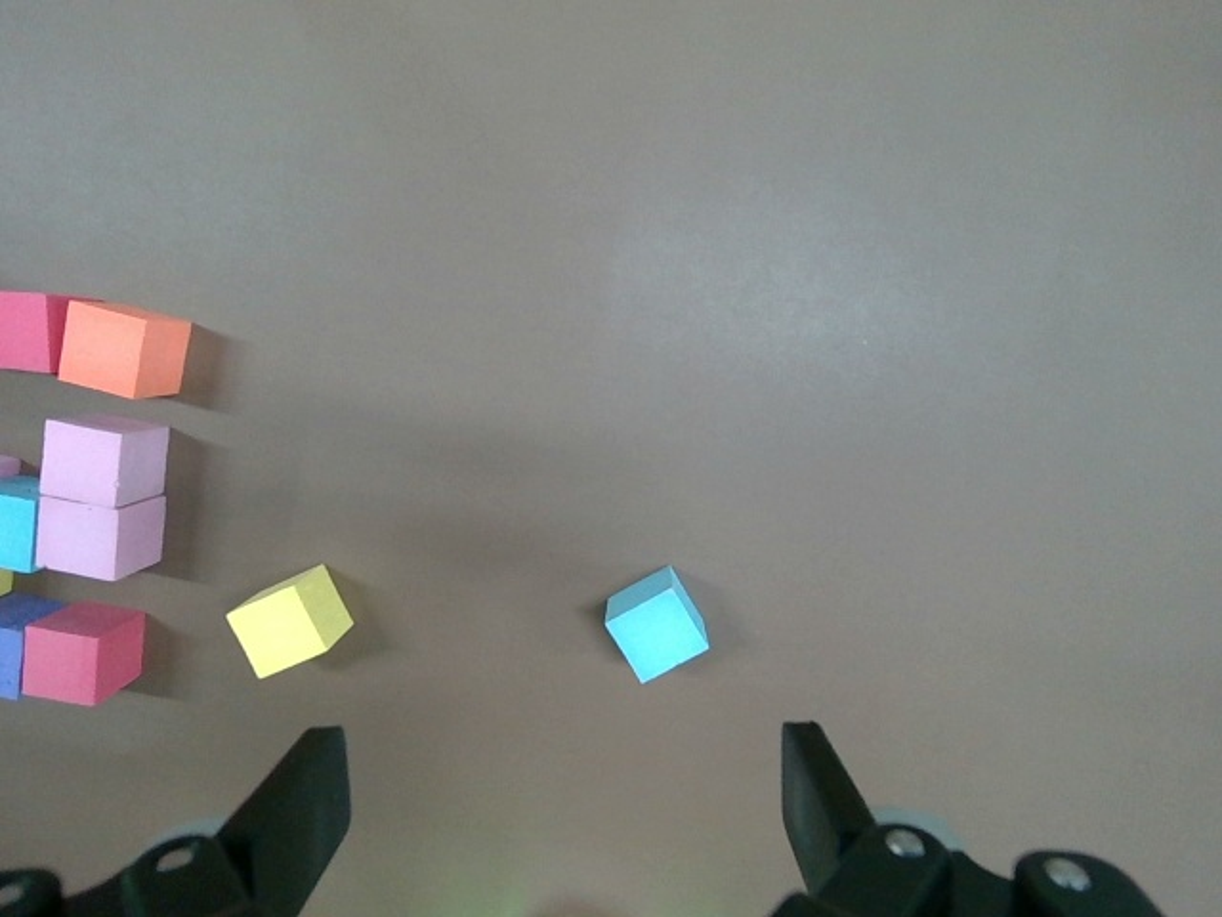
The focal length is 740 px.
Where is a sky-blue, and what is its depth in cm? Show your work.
Location: (657, 623)
Opposite edges: (632, 583), (677, 665)
Apparent size = √((677 - 632)² + (665 - 583)²) = 94 px
True size ≈ 7.6 cm
Depth = focal length · true size / apparent size = 740 · 7.6 / 94 = 59.8 cm
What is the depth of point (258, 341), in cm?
60.8
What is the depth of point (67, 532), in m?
0.576
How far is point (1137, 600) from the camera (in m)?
0.620
